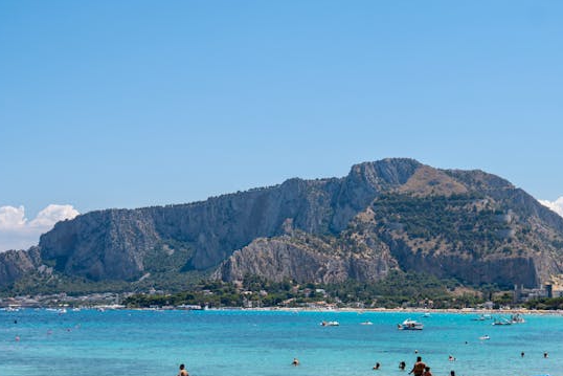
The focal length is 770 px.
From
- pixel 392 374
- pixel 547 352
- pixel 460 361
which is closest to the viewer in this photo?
pixel 392 374

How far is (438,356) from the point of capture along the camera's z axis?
5347 centimetres

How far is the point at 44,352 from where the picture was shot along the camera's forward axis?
5833cm

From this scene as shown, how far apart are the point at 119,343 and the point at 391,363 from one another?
3479 cm

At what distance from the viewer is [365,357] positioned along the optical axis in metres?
51.2

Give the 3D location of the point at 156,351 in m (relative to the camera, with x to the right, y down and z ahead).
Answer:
(-9.65, 12.61, 59.22)

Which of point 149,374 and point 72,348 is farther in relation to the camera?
point 72,348

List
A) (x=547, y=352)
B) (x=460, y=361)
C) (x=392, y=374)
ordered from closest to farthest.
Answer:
1. (x=392, y=374)
2. (x=460, y=361)
3. (x=547, y=352)

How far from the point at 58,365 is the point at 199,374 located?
11.3 m

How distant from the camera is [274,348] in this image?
63240 millimetres

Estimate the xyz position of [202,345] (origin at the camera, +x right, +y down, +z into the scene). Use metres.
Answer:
(-7.11, 14.15, 69.04)

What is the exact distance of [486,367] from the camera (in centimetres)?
4276

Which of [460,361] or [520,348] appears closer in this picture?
[460,361]

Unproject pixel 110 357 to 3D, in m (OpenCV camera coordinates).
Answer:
(-11.65, 11.56, 52.32)

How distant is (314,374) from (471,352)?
22367mm

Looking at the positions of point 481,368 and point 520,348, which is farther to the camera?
point 520,348

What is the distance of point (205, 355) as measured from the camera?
5506cm

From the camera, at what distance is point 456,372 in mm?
39784

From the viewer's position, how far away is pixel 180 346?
66708mm

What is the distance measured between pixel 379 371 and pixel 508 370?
697 centimetres

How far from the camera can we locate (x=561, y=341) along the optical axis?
7067cm

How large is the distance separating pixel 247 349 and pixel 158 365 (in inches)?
681

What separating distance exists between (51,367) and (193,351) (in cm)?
1642
